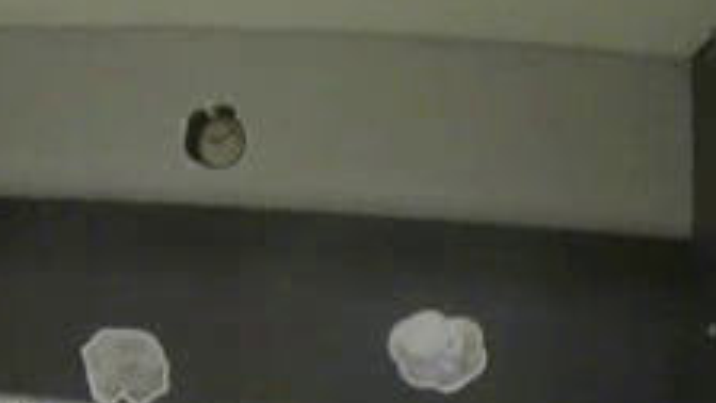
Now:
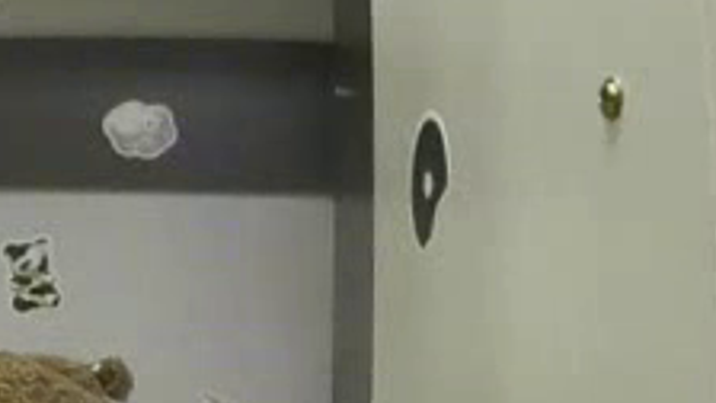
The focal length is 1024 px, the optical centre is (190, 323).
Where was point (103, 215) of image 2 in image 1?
out of view
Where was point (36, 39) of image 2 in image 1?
[300, 214]
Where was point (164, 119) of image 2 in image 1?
[470, 339]
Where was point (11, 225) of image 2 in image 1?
out of view
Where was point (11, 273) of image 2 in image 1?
out of view
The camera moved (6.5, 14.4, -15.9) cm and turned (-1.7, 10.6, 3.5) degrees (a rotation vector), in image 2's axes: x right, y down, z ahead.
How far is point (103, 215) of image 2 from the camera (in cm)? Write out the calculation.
Same point in image 1: out of view, so can't triangulate
Estimated depth ≈ 69.3 cm
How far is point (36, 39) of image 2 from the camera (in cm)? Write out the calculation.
Same point in image 1: (300, 214)
Lens distortion: too large to triangulate
Estimated depth ≈ 69.4 cm
